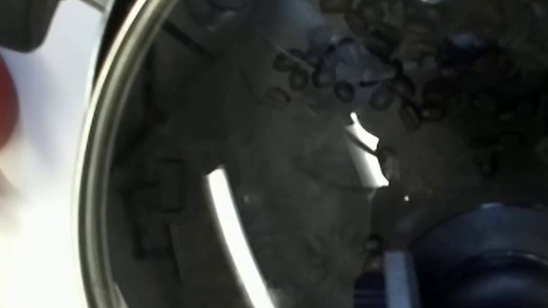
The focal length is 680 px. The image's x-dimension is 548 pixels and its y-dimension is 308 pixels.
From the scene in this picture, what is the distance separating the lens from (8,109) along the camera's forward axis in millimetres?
331

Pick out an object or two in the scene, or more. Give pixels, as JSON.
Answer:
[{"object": "glass lid", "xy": [491, 134]}]

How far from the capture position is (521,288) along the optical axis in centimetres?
14.3

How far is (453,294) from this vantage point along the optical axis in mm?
147

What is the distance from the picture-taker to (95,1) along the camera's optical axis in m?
0.21

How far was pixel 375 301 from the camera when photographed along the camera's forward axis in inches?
5.42

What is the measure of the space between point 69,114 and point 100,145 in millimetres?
146

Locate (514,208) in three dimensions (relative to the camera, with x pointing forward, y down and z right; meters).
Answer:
(0.160, 0.013, 0.059)

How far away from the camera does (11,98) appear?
33.2cm

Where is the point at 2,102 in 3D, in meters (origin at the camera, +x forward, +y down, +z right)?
(0.326, -0.021, -0.117)

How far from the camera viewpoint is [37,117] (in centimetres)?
33.9

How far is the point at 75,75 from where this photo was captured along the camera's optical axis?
329 millimetres
